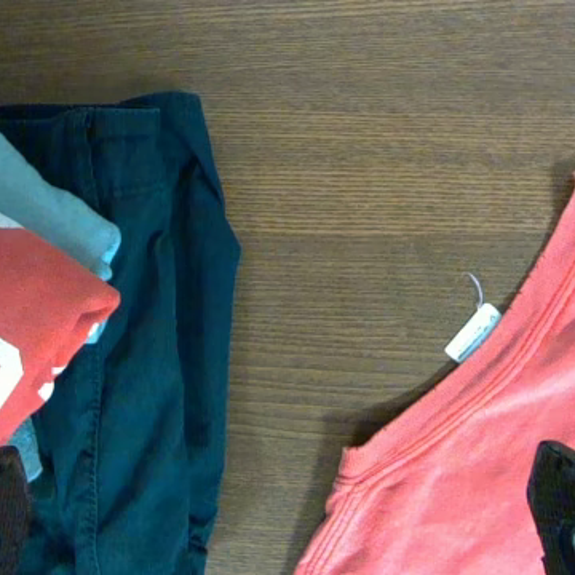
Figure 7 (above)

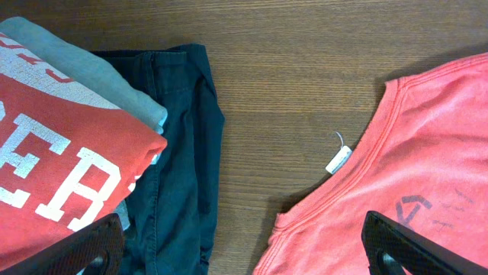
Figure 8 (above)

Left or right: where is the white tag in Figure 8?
right
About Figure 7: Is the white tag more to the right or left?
right
